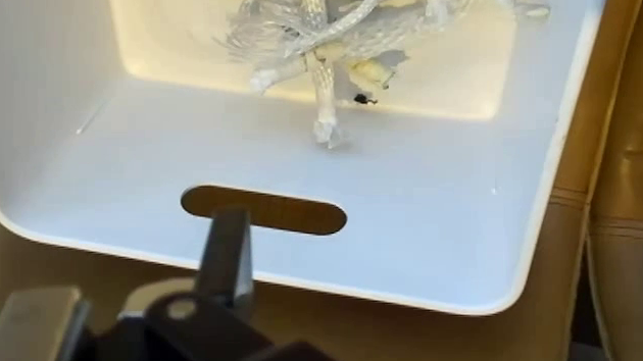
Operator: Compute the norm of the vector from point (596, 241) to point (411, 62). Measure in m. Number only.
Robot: 0.174
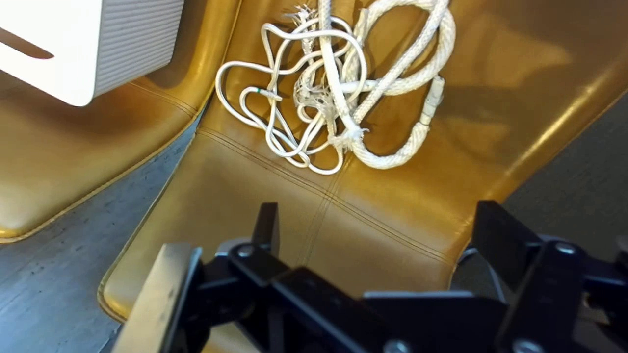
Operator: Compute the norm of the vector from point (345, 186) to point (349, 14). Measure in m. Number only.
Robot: 0.224
